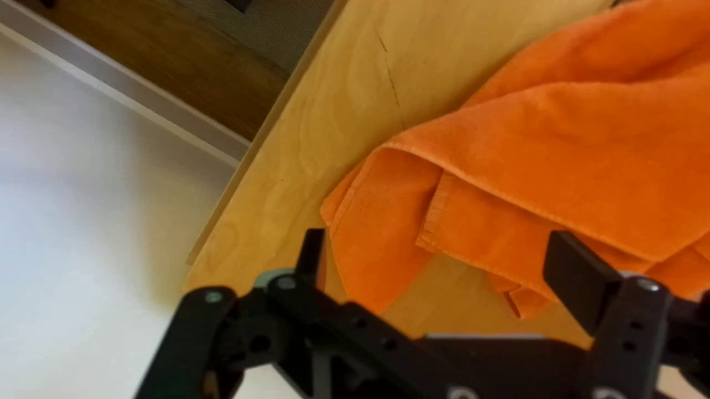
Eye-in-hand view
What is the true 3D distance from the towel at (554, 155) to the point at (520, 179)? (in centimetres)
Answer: About 3.3 cm.
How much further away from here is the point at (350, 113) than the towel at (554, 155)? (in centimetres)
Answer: About 5.4 cm.
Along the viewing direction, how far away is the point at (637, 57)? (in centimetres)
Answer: About 33.8 cm.
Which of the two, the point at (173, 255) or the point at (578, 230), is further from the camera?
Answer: The point at (173, 255).
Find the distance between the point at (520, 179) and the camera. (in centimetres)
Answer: About 35.0 cm.
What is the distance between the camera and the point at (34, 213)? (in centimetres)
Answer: About 53.4 cm.
